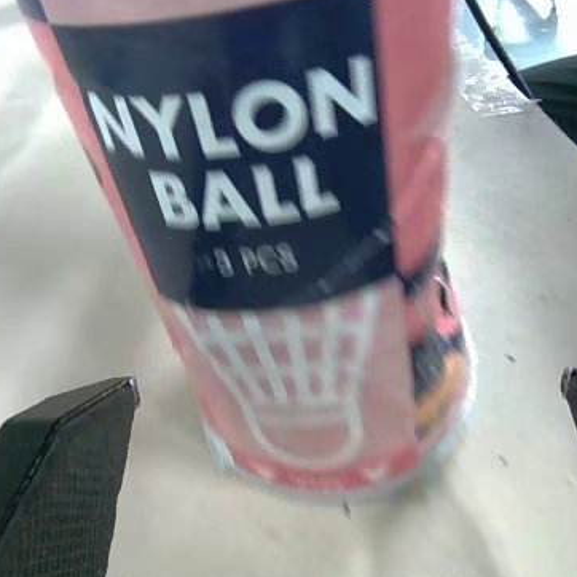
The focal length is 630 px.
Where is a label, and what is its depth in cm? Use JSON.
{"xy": [236, 118], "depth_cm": 7.3}
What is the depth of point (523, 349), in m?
0.15
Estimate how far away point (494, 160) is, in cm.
21.7
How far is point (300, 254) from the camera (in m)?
0.09
